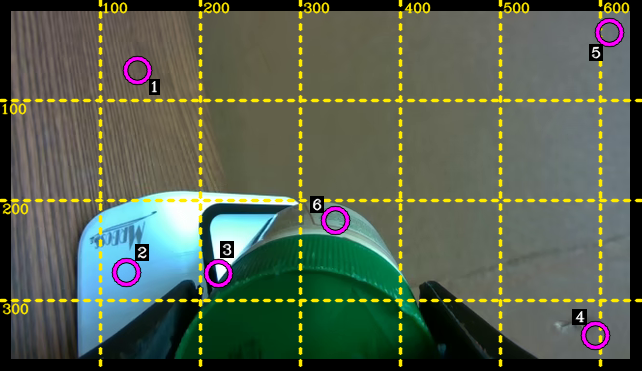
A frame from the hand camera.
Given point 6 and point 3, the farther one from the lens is point 3.
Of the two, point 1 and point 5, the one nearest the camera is point 5.
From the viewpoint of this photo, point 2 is 152mm away.
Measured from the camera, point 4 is 190mm away.
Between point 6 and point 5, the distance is 252mm.
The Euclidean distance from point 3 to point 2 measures 44mm.
